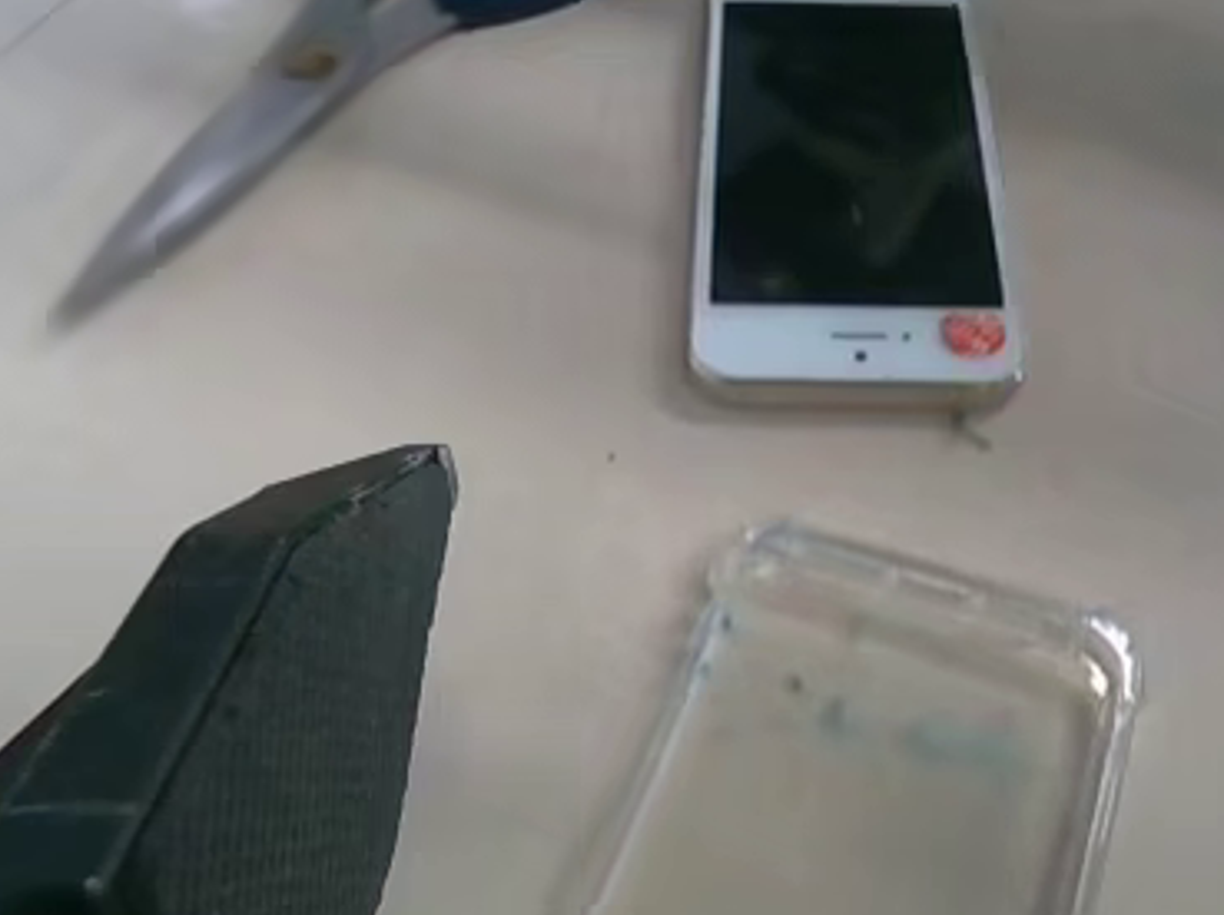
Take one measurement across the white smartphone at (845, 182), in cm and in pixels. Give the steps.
True size ≈ 5.4 cm
Edge pixels: (702, 178), (1000, 187)
Apparent size = √((1000 − 702)² + (187 − 178)²) = 298 px
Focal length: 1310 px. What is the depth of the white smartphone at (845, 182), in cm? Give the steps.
Distance from the camera = focal length × true size / apparent size = 1310 × 5.4 / 298 = 23.7 cm
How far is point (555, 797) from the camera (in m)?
0.168
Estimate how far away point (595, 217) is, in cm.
23.6
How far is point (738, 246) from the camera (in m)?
0.225
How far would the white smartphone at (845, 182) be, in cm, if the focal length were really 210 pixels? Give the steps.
Distance from the camera = focal length × true size / apparent size = 210 × 5.4 / 298 = 3.8 cm
